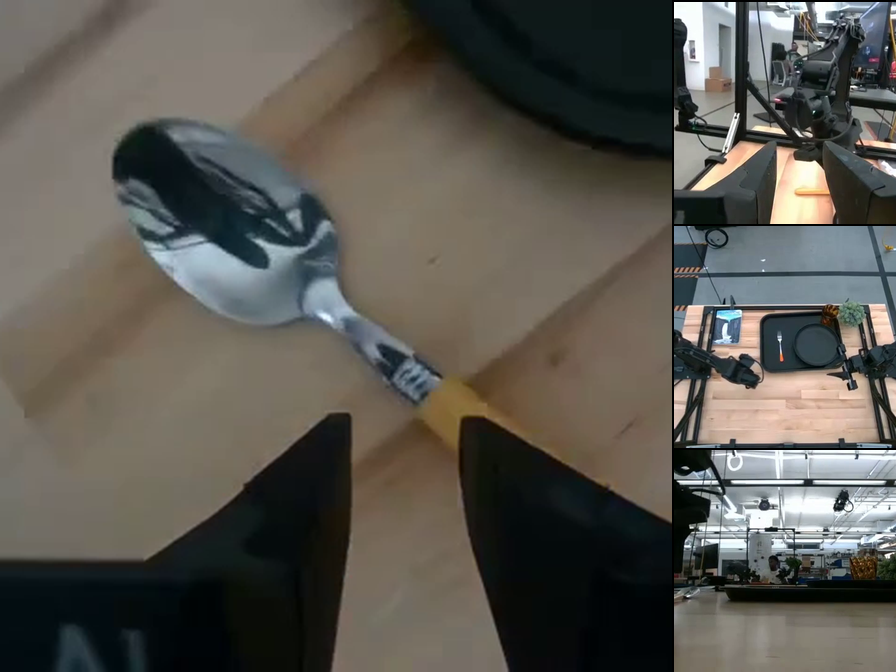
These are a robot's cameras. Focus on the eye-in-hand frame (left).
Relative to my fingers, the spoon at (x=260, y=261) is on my left.
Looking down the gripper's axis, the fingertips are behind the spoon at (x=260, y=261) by 6 cm.
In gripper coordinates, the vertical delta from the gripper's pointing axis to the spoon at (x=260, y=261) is 2 cm up.
